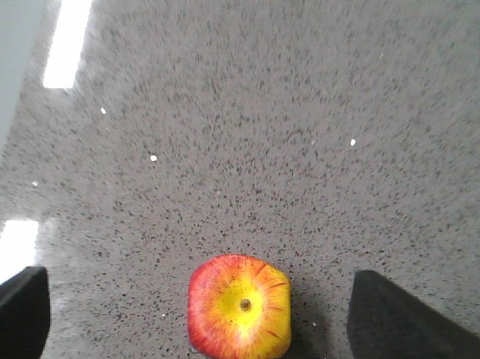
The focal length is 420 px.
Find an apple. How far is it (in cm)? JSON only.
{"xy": [240, 294], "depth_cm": 25.6}
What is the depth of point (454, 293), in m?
0.314
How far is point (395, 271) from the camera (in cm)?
32.1
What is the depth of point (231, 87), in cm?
39.6
